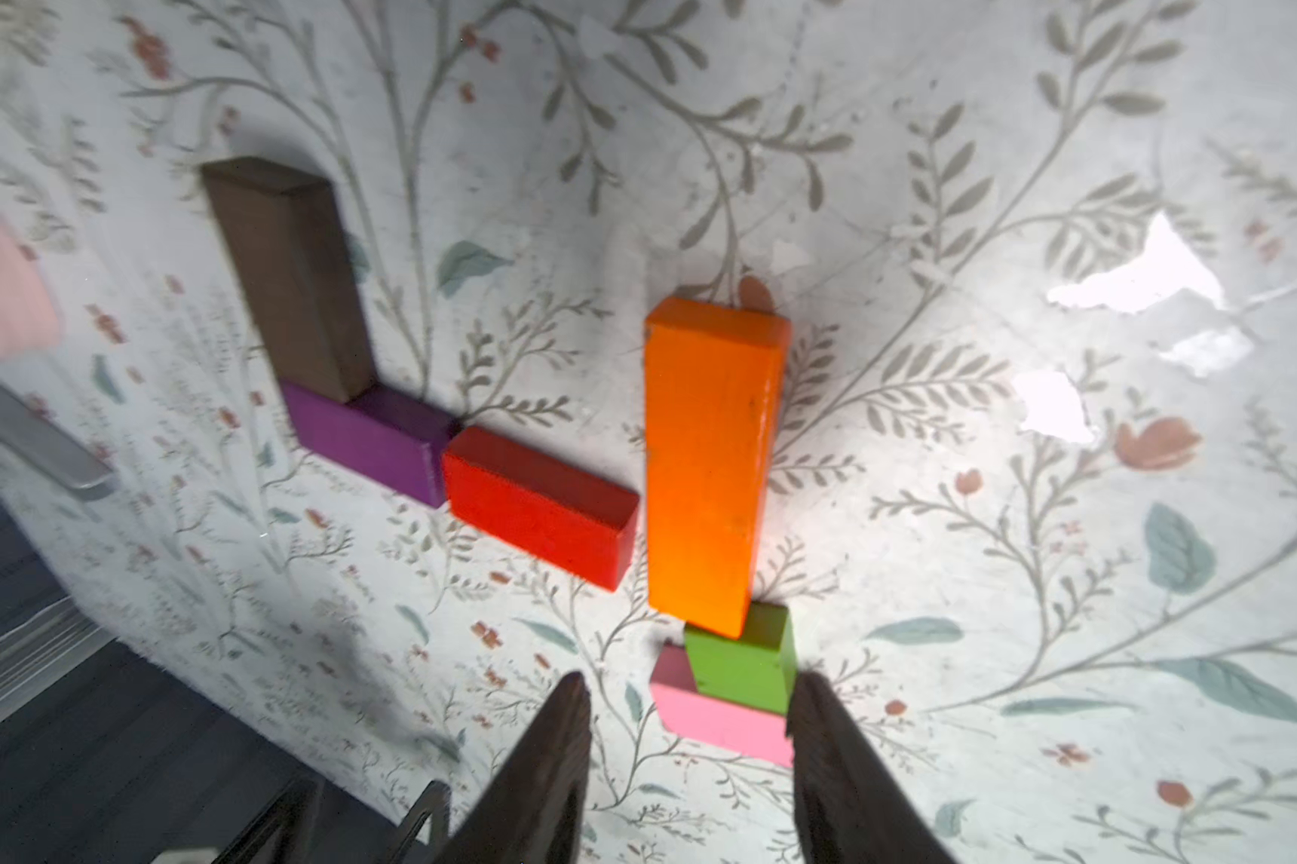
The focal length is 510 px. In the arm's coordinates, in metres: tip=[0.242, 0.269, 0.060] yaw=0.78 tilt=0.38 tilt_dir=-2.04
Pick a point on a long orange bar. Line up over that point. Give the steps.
Long orange bar: at (710, 462)
Where the gripper would land: (770, 517)
Error right in the image ≈ -0.014 m
Error up in the image ≈ 0.019 m
Image right, in the arm's axes = (cos(yaw), sin(yaw)) = (cos(0.78), sin(0.78)) = (0.711, 0.703)
Image up, in the arm's axes = (-sin(yaw), cos(yaw)) = (-0.703, 0.711)
Move = error right * image right + error up * image up = -0.014 * (0.711, 0.703) + 0.019 * (-0.703, 0.711) = (-0.023, 0.004) m
Target = tip + move = (0.242, 0.269) + (-0.023, 0.004) = (0.219, 0.273) m
Distance to move = sqrt((-0.023)^2 + 0.004^2) = 0.023 m
Lined up already (within 0.02 m)? 0.023 >= 0.02, so no
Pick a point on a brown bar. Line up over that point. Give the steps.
Brown bar: at (284, 274)
Where the gripper would land: (770, 517)
Error right in the image ≈ -0.137 m
Error up in the image ≈ 0.046 m
Image right, in the arm's axes = (cos(yaw), sin(yaw)) = (cos(0.78), sin(0.78)) = (0.711, 0.703)
Image up, in the arm's axes = (-sin(yaw), cos(yaw)) = (-0.703, 0.711)
Move = error right * image right + error up * image up = -0.137 * (0.711, 0.703) + 0.046 * (-0.703, 0.711) = (-0.130, -0.064) m
Target = tip + move = (0.242, 0.269) + (-0.130, -0.064) = (0.112, 0.205) m
Distance to move = sqrt((-0.130)^2 + (-0.064)^2) = 0.145 m
Lined up already (within 0.02 m)? 0.145 >= 0.02, so no
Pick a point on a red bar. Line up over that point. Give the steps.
Red bar: at (541, 507)
Where the gripper would land: (770, 517)
Error right in the image ≈ -0.066 m
Error up in the image ≈ -0.013 m
Image right, in the arm's axes = (cos(yaw), sin(yaw)) = (cos(0.78), sin(0.78)) = (0.711, 0.703)
Image up, in the arm's axes = (-sin(yaw), cos(yaw)) = (-0.703, 0.711)
Move = error right * image right + error up * image up = -0.066 * (0.711, 0.703) + (-0.013) * (-0.703, 0.711) = (-0.038, -0.056) m
Target = tip + move = (0.242, 0.269) + (-0.038, -0.056) = (0.204, 0.213) m
Distance to move = sqrt((-0.038)^2 + (-0.056)^2) = 0.068 m
Lined up already (within 0.02 m)? 0.068 >= 0.02, so no
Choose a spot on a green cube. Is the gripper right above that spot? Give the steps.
Green cube: at (740, 666)
Where the gripper would land: (770, 517)
Error right in the image ≈ -0.003 m
Error up in the image ≈ -0.054 m
Image right, in the arm's axes = (cos(yaw), sin(yaw)) = (cos(0.78), sin(0.78)) = (0.711, 0.703)
Image up, in the arm's axes = (-sin(yaw), cos(yaw)) = (-0.703, 0.711)
Move = error right * image right + error up * image up = -0.003 * (0.711, 0.703) + (-0.054) * (-0.703, 0.711) = (0.036, -0.041) m
Target = tip + move = (0.242, 0.269) + (0.036, -0.041) = (0.278, 0.228) m
Distance to move = sqrt(0.036^2 + (-0.041)^2) = 0.055 m
Lined up (within 0.02 m)? 0.055 >= 0.02, so no
